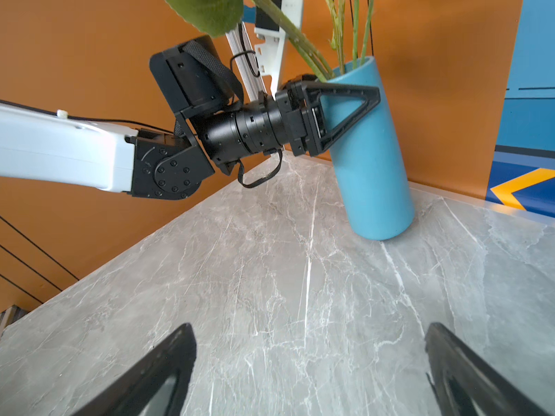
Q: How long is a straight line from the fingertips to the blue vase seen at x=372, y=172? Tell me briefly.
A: About 22.7 cm from the blue vase seen at x=372, y=172.
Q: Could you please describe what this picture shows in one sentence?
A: A black and white robot arm grips a tilted blue vase holding green stems on a grey marbled surface, with an orange backdrop behind it and two dark gripper fingers at the bottom of the view.
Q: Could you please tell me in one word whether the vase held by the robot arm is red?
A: Blue.
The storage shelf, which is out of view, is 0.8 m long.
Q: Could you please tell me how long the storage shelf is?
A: The storage shelf is 0.8 m long.
